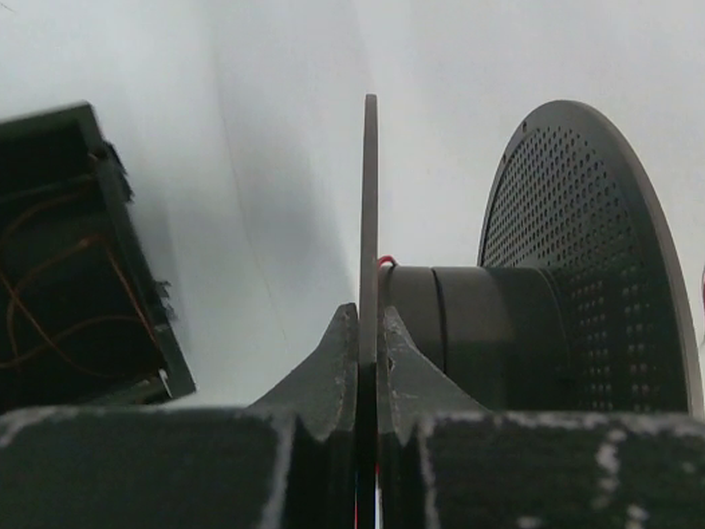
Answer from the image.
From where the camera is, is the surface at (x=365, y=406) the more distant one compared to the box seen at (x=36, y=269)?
no
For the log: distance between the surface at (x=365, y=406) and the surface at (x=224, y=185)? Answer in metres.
0.33
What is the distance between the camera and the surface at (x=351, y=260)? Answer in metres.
0.40
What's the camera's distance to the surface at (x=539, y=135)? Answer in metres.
0.18
